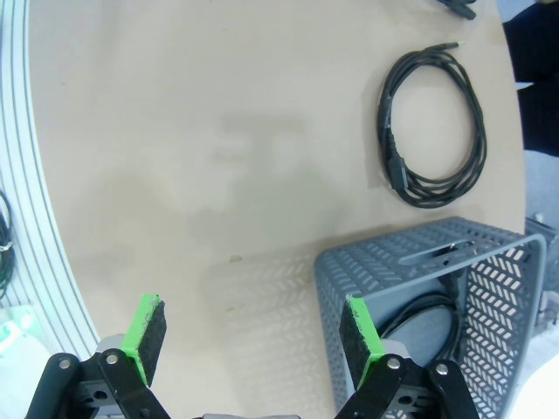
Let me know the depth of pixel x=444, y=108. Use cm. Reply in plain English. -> The camera sees pixel x=444, y=108 at a depth of 28.3 cm.
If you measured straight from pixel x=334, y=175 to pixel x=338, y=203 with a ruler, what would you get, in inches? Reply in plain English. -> The real-world distance between pixel x=334, y=175 and pixel x=338, y=203 is approximately 1.1 in.
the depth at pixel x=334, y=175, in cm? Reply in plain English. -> Seen from the camera, pixel x=334, y=175 lies at a depth of 30.9 cm.
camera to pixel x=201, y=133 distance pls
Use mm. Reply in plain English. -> Seen from the camera, pixel x=201, y=133 lies at a depth of 284 mm.
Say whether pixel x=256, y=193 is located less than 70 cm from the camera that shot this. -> yes
